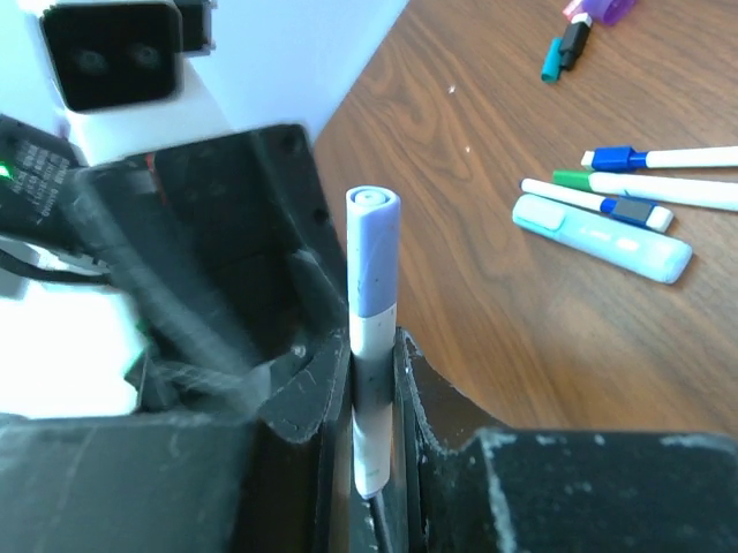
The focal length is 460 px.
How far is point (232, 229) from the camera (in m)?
0.182
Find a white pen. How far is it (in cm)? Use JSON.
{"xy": [373, 206], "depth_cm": 9.7}
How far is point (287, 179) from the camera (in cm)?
18.2
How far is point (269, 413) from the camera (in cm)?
8.0
